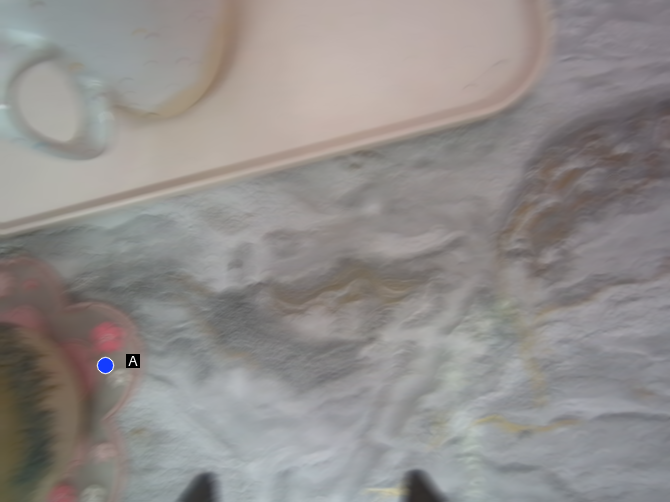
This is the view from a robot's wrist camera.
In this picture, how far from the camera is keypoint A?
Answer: 20.9cm
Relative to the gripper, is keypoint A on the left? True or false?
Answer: true
